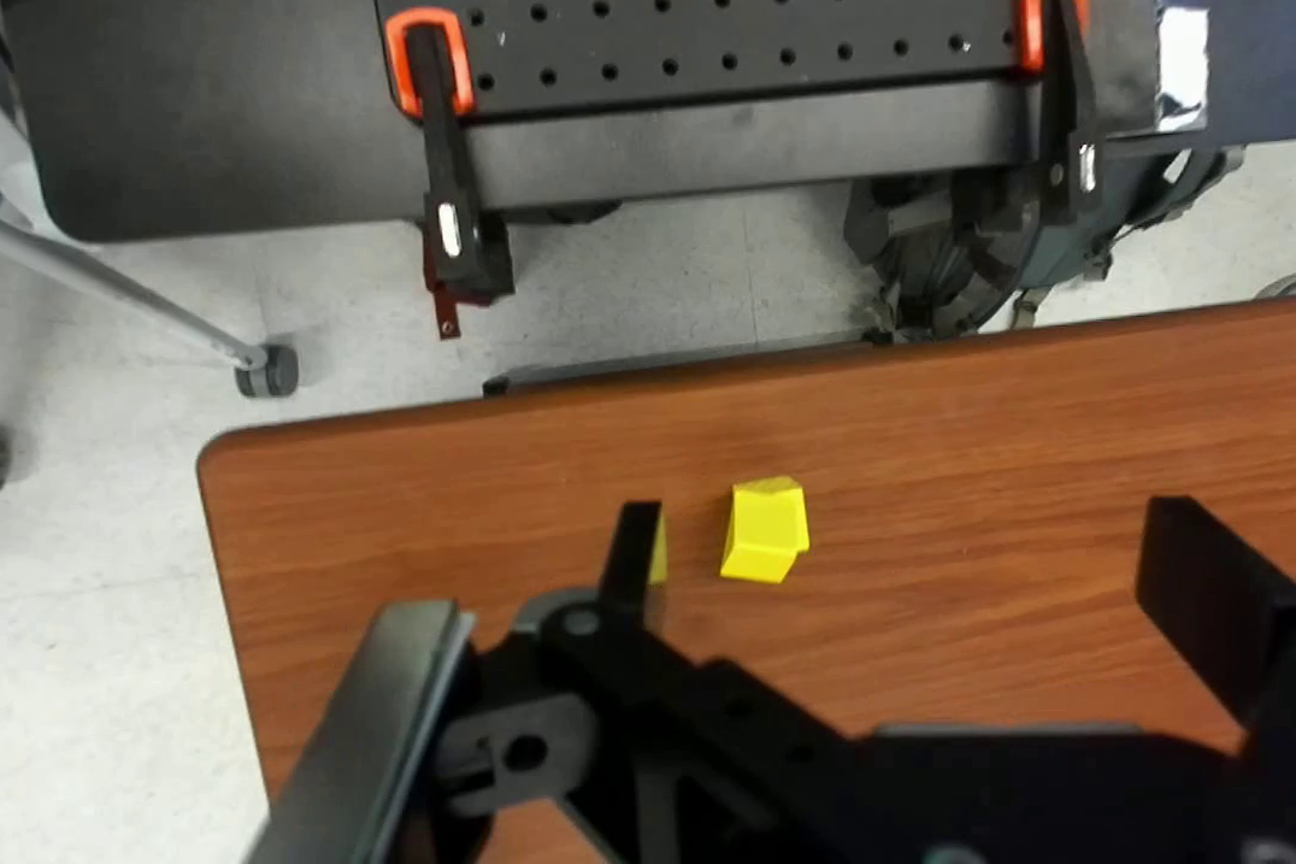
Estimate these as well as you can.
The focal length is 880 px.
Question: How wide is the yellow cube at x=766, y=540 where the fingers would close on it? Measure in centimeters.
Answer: It measures about 4 cm.

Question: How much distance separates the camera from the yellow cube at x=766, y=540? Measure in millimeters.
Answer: It's 401 mm away.

